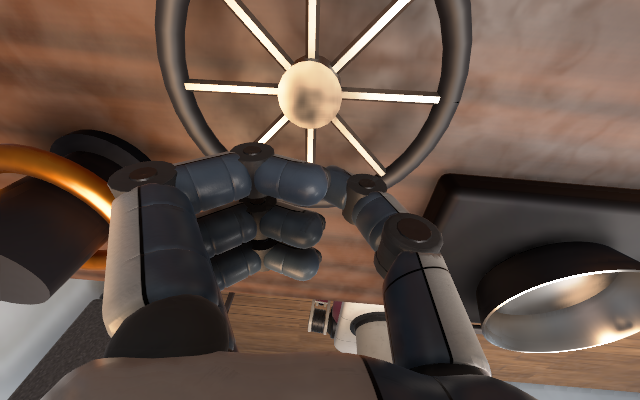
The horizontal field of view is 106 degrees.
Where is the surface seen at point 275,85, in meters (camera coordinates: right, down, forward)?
(-0.029, -0.075, 0.158)

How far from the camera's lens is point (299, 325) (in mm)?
2037

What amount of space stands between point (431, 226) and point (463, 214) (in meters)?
0.166

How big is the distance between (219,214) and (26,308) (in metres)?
1.328

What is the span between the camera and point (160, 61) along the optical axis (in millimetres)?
149

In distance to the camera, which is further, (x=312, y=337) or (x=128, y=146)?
(x=312, y=337)

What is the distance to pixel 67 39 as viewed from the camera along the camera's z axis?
19.4 centimetres

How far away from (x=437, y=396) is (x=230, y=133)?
0.244 meters

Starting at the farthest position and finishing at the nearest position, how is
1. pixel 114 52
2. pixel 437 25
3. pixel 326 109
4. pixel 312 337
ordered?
pixel 312 337, pixel 114 52, pixel 437 25, pixel 326 109

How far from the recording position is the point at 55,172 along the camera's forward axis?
178 mm

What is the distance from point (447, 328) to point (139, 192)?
87 millimetres

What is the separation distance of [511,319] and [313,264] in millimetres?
354

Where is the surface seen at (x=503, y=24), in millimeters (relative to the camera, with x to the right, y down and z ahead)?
(132, -126, 174)

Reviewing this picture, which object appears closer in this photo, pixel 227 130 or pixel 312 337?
pixel 227 130

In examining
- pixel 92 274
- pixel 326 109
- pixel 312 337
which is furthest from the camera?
pixel 312 337

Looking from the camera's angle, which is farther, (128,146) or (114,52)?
(128,146)

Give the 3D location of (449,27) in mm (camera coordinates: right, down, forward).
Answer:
(71, -94, 132)

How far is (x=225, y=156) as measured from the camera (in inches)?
3.28

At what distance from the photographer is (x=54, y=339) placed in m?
0.970

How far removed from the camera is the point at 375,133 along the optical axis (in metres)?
0.228

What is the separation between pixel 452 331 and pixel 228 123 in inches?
9.13

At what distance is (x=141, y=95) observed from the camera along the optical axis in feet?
0.713

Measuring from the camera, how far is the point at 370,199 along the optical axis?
10.7 centimetres
